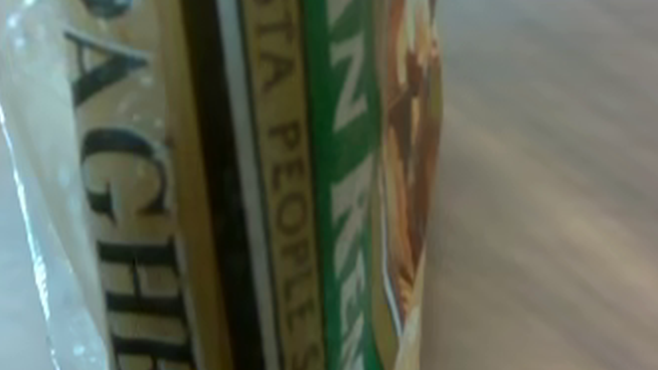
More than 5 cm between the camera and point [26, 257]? yes
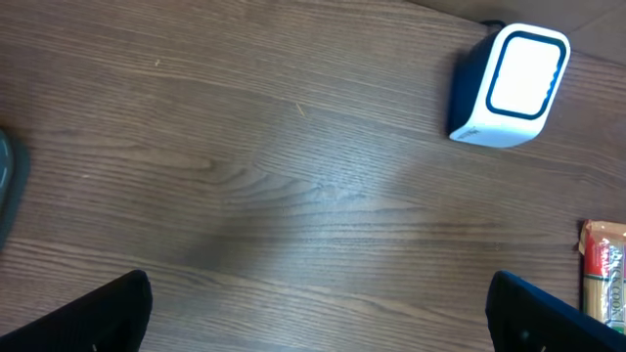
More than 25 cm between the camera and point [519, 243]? yes
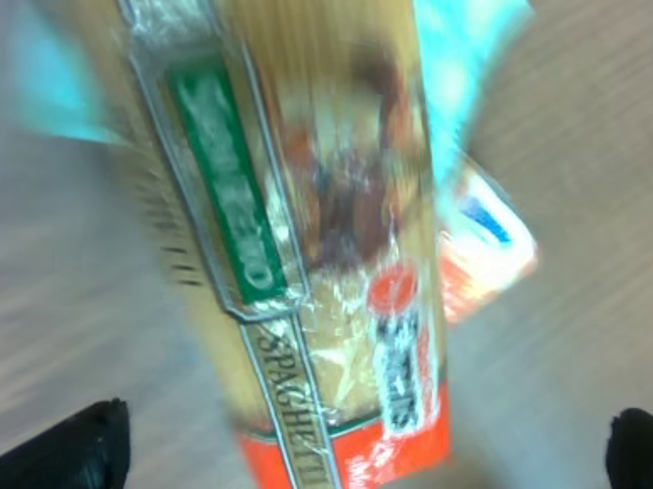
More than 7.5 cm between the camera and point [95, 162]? yes
